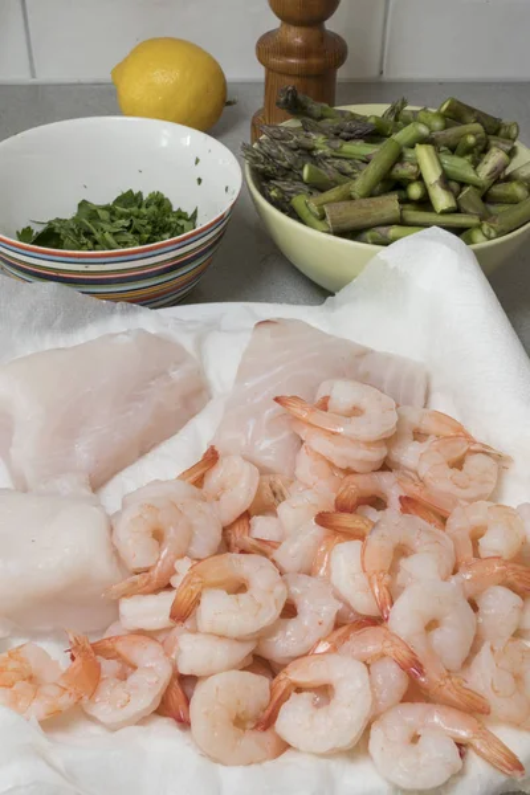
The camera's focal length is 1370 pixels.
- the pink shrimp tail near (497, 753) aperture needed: 0.4 inches
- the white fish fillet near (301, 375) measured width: 3.0 inches
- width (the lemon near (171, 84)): 2.2 inches
